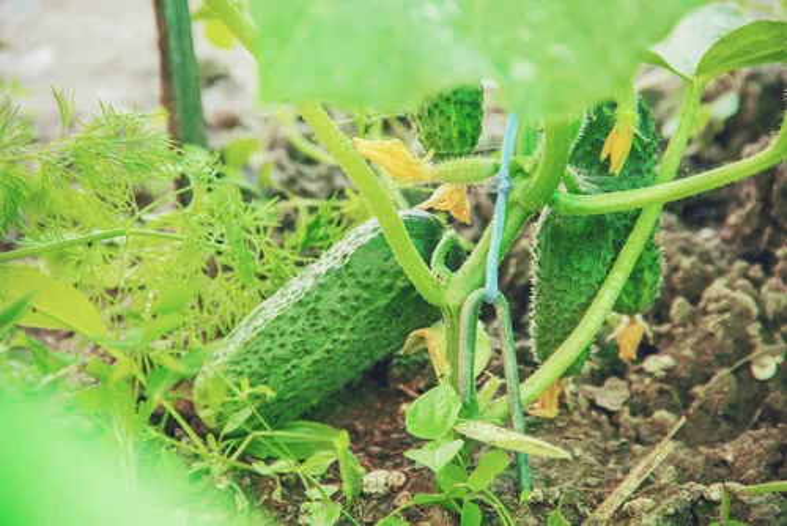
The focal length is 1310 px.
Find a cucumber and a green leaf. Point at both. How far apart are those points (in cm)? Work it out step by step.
Cucumber: pixel (594, 240), depth ≈ 52.7 cm
Green leaf: pixel (509, 440), depth ≈ 44.5 cm
Difference across the image ≈ 8.1 cm
Depth difference = 52.7 - 44.5 = 8.2 cm
Distance = √(difference across the image² + depth difference²) = √(8.1² + 8.2²) = 11.5 cm
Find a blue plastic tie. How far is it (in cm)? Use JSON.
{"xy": [499, 208], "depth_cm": 47.2}
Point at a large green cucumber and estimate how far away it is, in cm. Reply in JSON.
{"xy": [323, 328], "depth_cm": 53.9}
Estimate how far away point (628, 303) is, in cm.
54.3
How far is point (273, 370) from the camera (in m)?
0.539
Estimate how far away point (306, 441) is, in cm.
53.5
